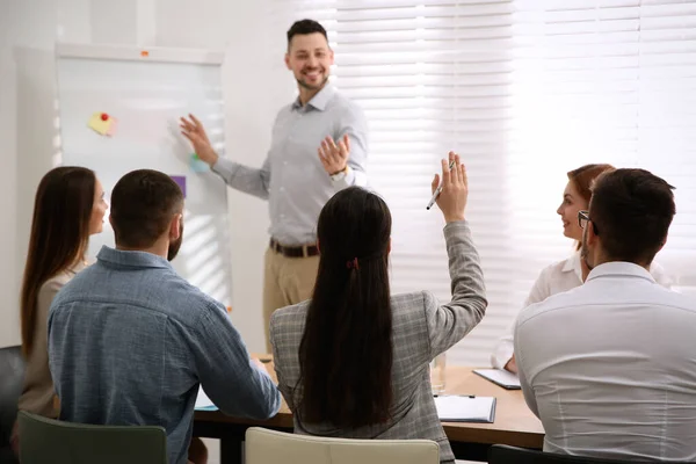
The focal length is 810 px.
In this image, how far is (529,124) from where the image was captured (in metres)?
4.00

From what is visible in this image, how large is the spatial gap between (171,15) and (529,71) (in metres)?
1.91

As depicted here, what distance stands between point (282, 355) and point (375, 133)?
8.15 ft

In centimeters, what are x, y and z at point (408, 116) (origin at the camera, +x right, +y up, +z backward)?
(31, 59, -413)

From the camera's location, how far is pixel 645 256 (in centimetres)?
178

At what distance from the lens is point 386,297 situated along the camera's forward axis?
1.81 m

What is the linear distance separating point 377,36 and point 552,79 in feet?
2.96

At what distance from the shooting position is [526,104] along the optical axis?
157 inches

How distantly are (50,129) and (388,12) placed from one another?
1779 millimetres

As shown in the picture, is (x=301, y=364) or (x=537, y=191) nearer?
(x=301, y=364)

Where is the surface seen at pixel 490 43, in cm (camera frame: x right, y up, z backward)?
(70, 93, -401)

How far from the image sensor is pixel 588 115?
154 inches

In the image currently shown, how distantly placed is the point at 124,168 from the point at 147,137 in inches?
7.5

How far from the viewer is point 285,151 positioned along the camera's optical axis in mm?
3922

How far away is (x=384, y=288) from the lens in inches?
71.4

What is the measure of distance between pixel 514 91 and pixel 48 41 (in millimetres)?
2310

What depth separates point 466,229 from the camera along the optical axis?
2090 mm

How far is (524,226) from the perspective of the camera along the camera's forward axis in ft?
13.3

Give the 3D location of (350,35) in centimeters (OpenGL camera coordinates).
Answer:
(1, 101, -420)

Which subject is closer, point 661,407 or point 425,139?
point 661,407

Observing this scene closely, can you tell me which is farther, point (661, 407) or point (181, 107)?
point (181, 107)
